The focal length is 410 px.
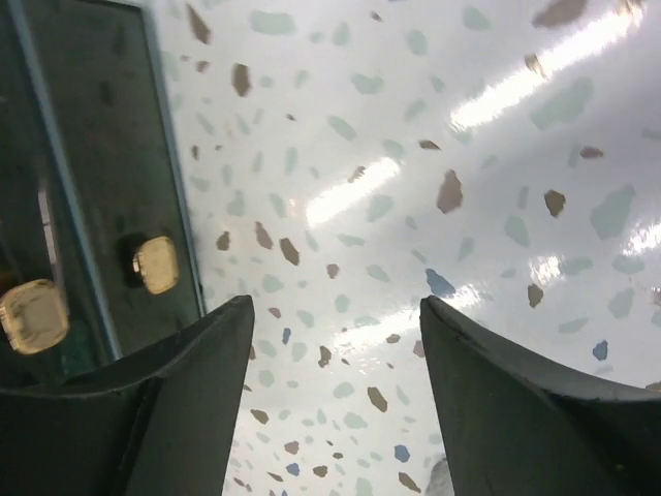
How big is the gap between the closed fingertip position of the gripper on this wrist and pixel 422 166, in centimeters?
10.2

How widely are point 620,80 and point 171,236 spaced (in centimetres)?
28.0

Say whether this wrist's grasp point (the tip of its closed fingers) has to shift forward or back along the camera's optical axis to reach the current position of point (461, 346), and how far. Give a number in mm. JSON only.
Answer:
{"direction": "back", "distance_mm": 51}

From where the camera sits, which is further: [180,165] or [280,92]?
[180,165]

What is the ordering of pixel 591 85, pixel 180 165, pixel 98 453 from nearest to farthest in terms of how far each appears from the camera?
pixel 98 453 < pixel 591 85 < pixel 180 165

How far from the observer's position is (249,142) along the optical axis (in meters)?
0.26

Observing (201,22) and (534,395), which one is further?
(201,22)

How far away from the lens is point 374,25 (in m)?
0.20

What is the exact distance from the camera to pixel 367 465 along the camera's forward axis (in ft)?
1.02

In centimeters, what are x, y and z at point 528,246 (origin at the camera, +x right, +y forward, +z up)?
(9.4, 20.1, 0.4)

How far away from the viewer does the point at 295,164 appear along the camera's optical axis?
0.25 metres

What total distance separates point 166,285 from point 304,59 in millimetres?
178

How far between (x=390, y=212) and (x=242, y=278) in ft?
0.45

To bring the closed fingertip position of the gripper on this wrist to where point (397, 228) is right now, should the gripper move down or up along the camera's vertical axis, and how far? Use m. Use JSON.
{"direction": "up", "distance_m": 0.032}

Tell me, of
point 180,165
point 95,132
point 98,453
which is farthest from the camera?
point 180,165

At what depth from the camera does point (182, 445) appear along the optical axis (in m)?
0.08

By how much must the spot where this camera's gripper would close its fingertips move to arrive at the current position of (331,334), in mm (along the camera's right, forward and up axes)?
(-4, 136, -38)

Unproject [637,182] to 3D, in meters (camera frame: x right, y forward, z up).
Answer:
(0.127, 0.171, 0.031)

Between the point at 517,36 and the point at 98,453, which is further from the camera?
the point at 517,36

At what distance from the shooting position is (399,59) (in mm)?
201

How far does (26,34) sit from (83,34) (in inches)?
1.20

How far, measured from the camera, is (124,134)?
25.0 centimetres

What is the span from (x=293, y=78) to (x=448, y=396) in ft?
0.64

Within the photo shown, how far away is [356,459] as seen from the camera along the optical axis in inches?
12.44

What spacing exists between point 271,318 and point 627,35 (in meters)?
0.26

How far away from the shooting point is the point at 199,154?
28.8 centimetres

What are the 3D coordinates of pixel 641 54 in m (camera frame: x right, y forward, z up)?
(0.118, 0.157, 0.078)
